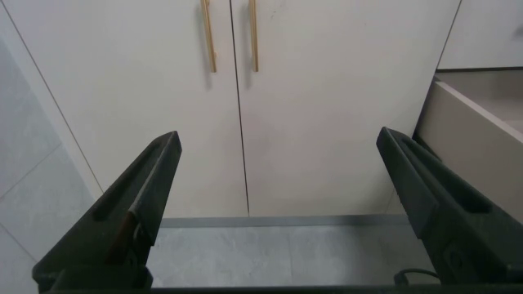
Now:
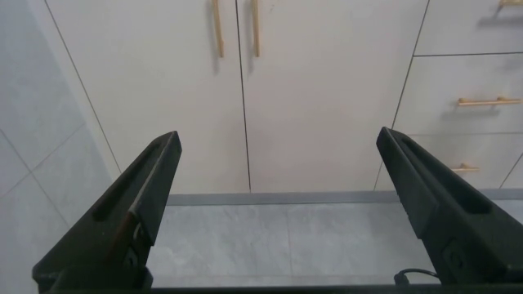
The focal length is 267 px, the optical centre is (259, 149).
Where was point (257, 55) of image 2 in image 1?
[255, 70]
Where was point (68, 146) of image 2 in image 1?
[38, 173]
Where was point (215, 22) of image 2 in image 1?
[206, 32]
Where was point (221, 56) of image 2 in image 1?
[214, 71]
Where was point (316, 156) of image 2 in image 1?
[322, 178]
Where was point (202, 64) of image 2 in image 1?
[192, 79]
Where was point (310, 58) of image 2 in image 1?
[318, 72]
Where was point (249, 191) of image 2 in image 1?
[247, 215]
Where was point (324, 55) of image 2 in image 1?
[334, 69]
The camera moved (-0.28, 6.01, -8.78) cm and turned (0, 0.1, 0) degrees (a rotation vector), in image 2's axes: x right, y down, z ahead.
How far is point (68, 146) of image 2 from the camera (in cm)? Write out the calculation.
In image 1: (38, 173)
Lens distortion: small
With the camera's turn undone = (38, 173) rotated by (0, -0.1, 0) degrees = (37, 173)
Parallax in x = 37 - 68 = -31 px
Pixels from centre = 37 - 259 = -222 px
Depth = (focal length * move right - pixels from centre * move ahead) / parallax = (267 * (-0.28) - (-222) * (-8.78)) / (-31) = (-74.76 - 1949.16) / (-31) = -2023.92 / (-31) = 65.3 cm
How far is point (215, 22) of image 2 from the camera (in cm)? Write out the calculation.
In image 1: (206, 32)
Lens distortion: small
With the camera's turn undone = (206, 32) rotated by (0, -0.1, 0) degrees = (206, 32)
Parallax in y = 32 - 22 = 10 px
Pixels from centre = 32 - 149 = -117 px
Depth = (focal length * move down - pixels from centre * move ahead) / parallax = (267 * 6.01 - (-117) * (-8.78)) / 10 = (1604.67 - 1027.26) / 10 = 577.41 / 10 = 57.7 cm
